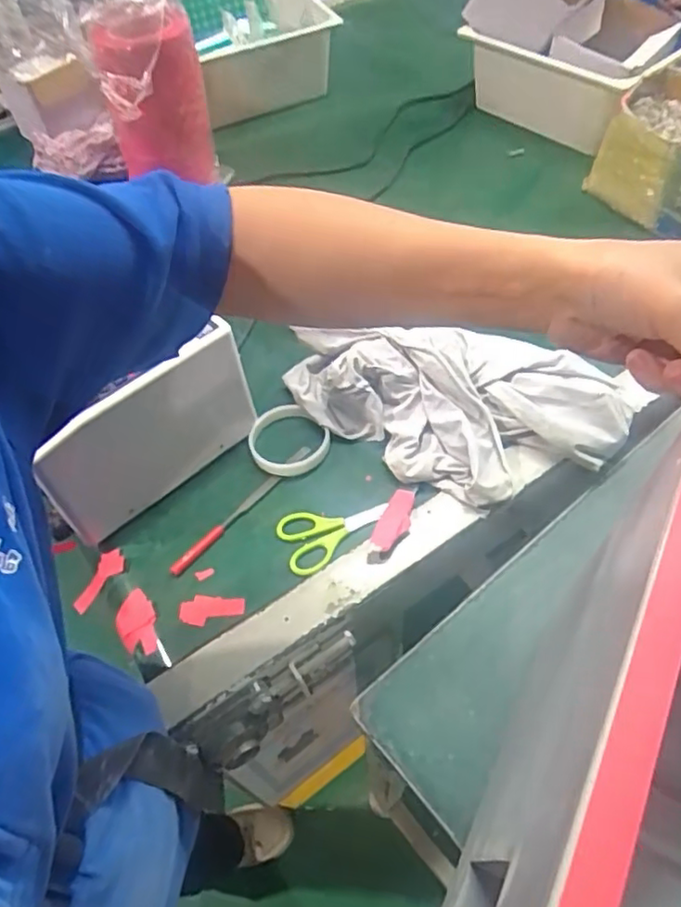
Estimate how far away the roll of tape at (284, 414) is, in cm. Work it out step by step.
Opposite edges: (247, 439), (331, 439)
Actual size ≈ 8.7 cm
Size in the image = 331 - 247 = 84 px
Focal length ≈ 630 px
Distance from the camera = focal length * actual size / size in the image = 630 * 8.7 / 84 = 65.2 cm
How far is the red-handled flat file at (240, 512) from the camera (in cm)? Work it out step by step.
Opposite edges: (171, 574), (309, 447)
Actual size ≈ 18.3 cm
Size in the image = sqrt((309 - 171)^2 + (574 - 447)^2) = 188 px
Distance from the camera = focal length * actual size / size in the image = 630 * 18.3 / 188 = 61.3 cm
